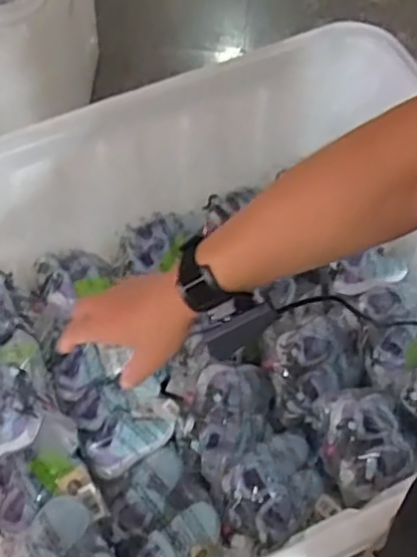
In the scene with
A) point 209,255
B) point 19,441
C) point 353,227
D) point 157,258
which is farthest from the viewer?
point 157,258

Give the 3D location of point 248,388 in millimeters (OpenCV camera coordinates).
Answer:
(66, 182, 1064)

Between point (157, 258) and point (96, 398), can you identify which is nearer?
point (96, 398)

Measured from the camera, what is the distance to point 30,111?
137.4 centimetres

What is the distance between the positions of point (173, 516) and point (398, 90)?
0.780 metres

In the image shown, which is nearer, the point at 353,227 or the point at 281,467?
the point at 353,227

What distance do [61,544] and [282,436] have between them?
383 millimetres

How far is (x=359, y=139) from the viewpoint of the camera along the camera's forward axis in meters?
0.439

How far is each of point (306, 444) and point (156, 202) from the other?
0.508 metres

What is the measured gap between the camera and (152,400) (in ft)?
3.418

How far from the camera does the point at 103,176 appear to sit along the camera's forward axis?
1113 millimetres

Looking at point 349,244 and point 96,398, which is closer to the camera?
point 349,244

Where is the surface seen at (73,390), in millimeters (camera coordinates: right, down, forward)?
(-226, 187, 1072)

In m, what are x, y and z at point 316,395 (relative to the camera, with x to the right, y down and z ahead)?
(0.183, 0.197, 1.079)

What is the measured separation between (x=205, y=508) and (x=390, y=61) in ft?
2.538

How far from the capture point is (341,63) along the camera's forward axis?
3.685 ft

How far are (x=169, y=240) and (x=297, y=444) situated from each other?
419 mm

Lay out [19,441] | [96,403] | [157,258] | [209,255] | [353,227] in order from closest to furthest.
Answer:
[353,227], [209,255], [19,441], [96,403], [157,258]

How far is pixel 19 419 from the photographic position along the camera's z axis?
2.951 ft

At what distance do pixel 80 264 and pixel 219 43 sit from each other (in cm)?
121.1

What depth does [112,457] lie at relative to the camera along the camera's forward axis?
98.0 centimetres

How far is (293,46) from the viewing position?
1.118 meters

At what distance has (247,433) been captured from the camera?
103.5 centimetres
